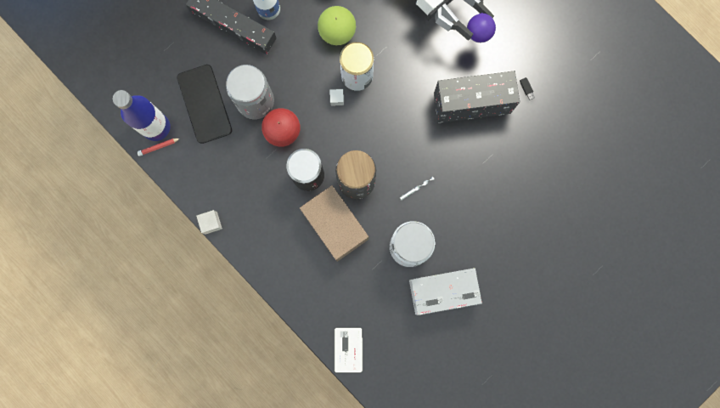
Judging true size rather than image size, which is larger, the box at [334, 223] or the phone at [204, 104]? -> The phone
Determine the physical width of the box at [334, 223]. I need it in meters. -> Roughly 0.08 m
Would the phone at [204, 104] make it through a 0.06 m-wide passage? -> No
